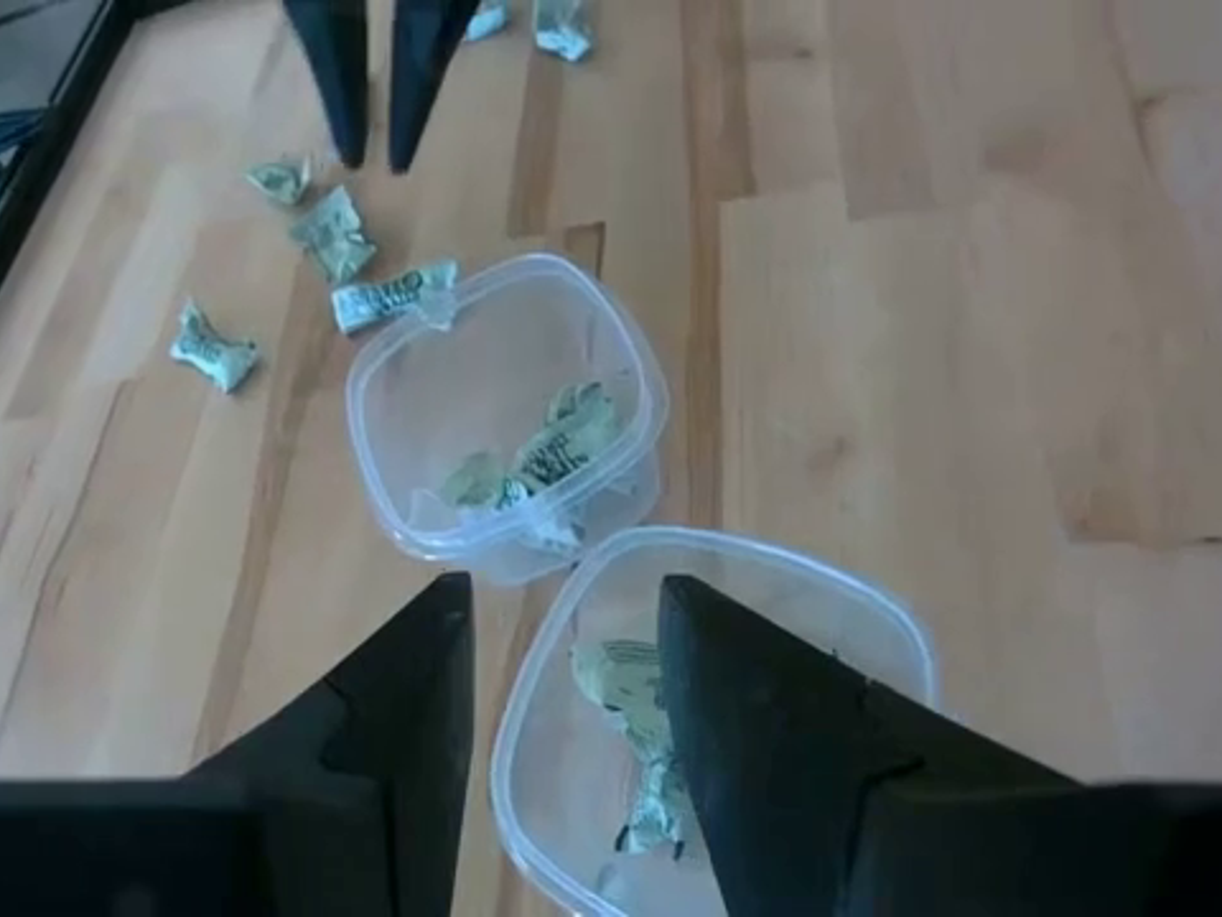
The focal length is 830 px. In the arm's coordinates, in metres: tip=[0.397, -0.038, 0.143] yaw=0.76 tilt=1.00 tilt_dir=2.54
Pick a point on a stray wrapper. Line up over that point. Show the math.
Stray wrapper: at (222, 357)
Where the gripper would land: (693, 825)
Offset right in the image: about -0.170 m
Offset up in the image: about 0.194 m
Image right, in the arm's axes = (cos(yaw), sin(yaw)) = (cos(0.76), sin(0.76)) = (0.725, 0.689)
Image up, in the arm's axes = (-sin(yaw), cos(yaw)) = (-0.689, 0.725)
Move = offset right * image right + offset up * image up = -0.170 * (0.725, 0.689) + 0.194 * (-0.689, 0.725) = (-0.257, 0.024) m
Target = tip + move = (0.397, -0.038) + (-0.257, 0.024) = (0.140, -0.014) m
Distance to move = sqrt((-0.257)^2 + 0.024^2) = 0.258 m
Lined up before moving (within 0.02 m)? 0.258 >= 0.02, so no
